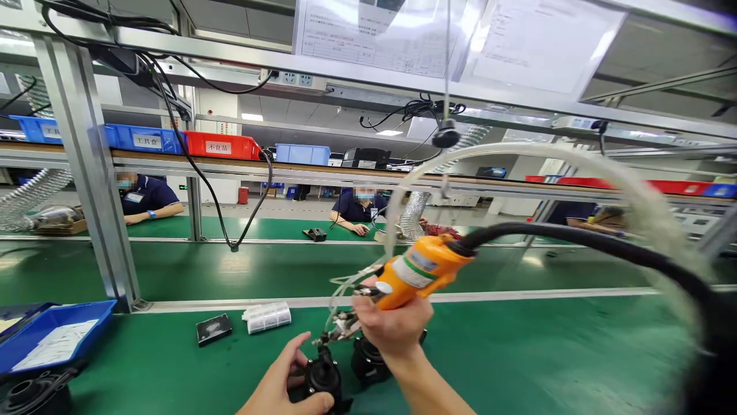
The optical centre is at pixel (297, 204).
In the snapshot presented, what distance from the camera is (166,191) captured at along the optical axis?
1.300 m

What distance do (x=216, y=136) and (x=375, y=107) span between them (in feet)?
1.547

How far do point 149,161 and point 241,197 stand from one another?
157.61 inches

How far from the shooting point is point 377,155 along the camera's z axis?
0.625 m

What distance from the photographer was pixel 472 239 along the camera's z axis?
14.5 centimetres

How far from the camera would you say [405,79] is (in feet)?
1.077

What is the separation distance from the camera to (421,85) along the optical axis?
33.5 cm

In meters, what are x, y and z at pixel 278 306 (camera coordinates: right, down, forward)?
(-0.051, 0.354, 0.469)

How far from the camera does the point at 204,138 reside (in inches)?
14.38

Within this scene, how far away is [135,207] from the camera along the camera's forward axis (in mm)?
1241

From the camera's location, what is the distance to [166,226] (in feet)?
4.131

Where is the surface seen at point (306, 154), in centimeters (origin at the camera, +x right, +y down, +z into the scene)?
(2.2, -16.0, 43.4)

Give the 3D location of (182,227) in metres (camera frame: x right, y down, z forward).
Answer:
(-0.863, 0.230, 1.339)

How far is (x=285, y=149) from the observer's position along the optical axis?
1.453 ft
